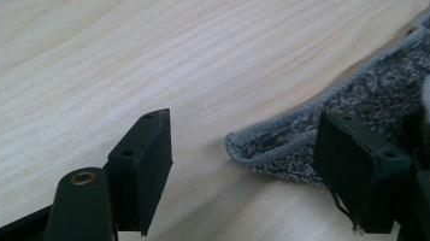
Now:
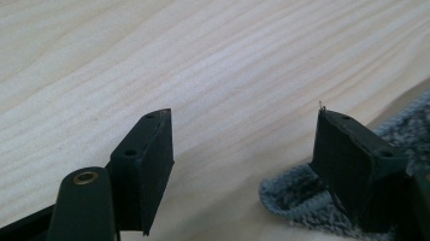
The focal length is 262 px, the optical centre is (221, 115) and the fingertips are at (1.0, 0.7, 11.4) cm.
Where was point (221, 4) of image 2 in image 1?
out of view
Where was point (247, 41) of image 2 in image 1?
[213, 22]
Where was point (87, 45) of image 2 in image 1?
[64, 24]
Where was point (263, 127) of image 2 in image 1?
[228, 94]
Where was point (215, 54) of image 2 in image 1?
[185, 33]
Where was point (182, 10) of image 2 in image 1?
out of view
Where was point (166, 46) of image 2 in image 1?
[140, 25]
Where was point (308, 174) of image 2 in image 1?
[268, 131]
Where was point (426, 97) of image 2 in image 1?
[367, 66]
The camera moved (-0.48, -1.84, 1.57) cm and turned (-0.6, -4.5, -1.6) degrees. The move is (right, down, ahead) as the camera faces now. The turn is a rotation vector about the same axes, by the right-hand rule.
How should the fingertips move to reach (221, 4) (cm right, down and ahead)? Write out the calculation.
In image 1: out of view, so can't triangulate
Estimated depth ≈ 15.6 cm
Right of the camera = (x - centre x) * depth / focal length = (221 - 221) * 15.6 / 262 = 0.0 cm
Down from the camera = (y - centre y) * depth / focal length = (4 - 115) * 15.6 / 262 = -6.6 cm
From the fingertips = (right, down, depth) - fingertips = (0.0, -6.6, 15.6) - (1.0, 0.7, 11.4) = (-1.0, -7.3, 4.2) cm
Would the fingertips close on that exact spot? no
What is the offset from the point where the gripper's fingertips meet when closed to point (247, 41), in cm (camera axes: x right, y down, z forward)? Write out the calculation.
In image 1: (213, 22)
Lens distortion: small
With the camera's turn undone = (213, 22) rotated by (0.6, 4.5, 1.6) degrees = (236, 19)
Shift in y = 19 - 41 = -22 px
Pixels from centre = 19 - 115 = -96 px
Depth = (focal length * move down - pixels from centre * move ahead) / shift = (262 * (-1.84) - (-96) * 1.57) / (-22) = (-482.08 - (-150.72)) / (-22) = -331.36 / (-22) = 15.1 cm
Right of the camera = (x - centre x) * depth / focal length = (247 - 221) * 15.1 / 262 = 1.5 cm
Down from the camera = (y - centre y) * depth / focal length = (41 - 115) * 15.1 / 262 = -4.3 cm
From the fingertips = (right, down, depth) - fingertips = (1.5, -4.3, 15.1) - (1.0, 0.7, 11.4) = (0.5, -5.0, 3.7) cm
Would the fingertips close on that exact spot? no
